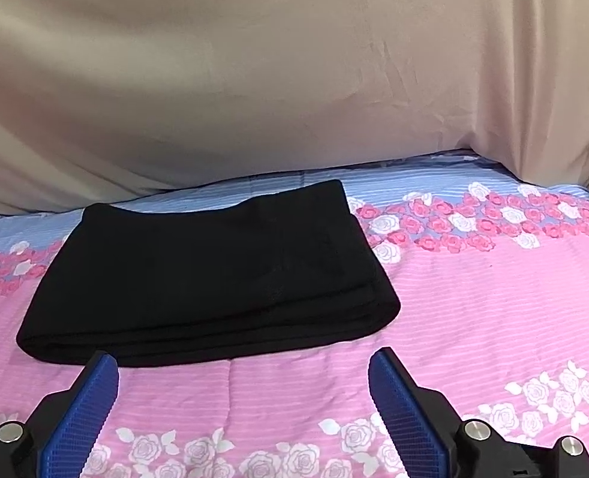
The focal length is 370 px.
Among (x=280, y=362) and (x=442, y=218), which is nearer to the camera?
(x=280, y=362)

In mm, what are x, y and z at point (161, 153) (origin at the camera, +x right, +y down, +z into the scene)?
(-167, -111, 441)

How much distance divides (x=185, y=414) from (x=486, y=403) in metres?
0.217

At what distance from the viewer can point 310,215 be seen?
349 mm

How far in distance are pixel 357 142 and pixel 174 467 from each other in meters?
0.409

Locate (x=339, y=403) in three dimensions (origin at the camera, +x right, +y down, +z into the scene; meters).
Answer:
(0.033, 0.112, 0.236)

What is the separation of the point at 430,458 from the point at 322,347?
0.217 metres

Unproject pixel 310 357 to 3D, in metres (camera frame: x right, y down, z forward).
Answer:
(0.014, 0.090, 0.275)

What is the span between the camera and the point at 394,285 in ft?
1.119

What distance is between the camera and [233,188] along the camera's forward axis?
0.515 m

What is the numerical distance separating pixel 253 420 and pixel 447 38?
1.425 ft

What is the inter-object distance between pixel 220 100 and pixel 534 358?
39.7 centimetres

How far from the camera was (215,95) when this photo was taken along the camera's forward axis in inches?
14.85

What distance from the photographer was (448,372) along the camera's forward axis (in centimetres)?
25.1

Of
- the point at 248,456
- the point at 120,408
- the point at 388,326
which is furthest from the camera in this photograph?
the point at 388,326

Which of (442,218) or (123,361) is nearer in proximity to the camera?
(123,361)

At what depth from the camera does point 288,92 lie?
38.6cm

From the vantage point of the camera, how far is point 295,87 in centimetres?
38.2

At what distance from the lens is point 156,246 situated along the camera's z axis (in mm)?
333

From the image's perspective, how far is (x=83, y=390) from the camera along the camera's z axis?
8.0 centimetres

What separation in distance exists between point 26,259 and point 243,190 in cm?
32.8

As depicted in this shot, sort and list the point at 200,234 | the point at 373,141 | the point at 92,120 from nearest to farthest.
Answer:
1. the point at 200,234
2. the point at 92,120
3. the point at 373,141

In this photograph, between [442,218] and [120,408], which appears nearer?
[120,408]
